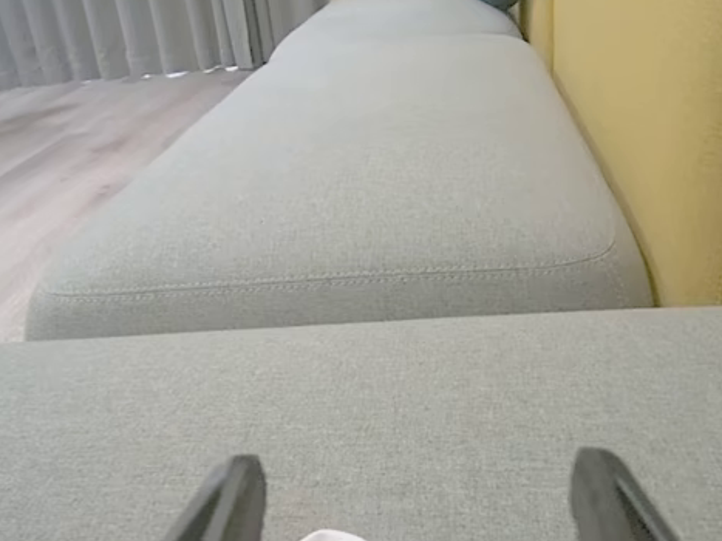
Relative to the camera, the point at column 705, row 313 sits at a depth of 0.444 meters.
Relative to the camera, the point at column 39, row 503 sits at a depth of 0.328 meters.
Relative to the camera, the point at column 146, row 105 sits at a depth of 3.251 meters.
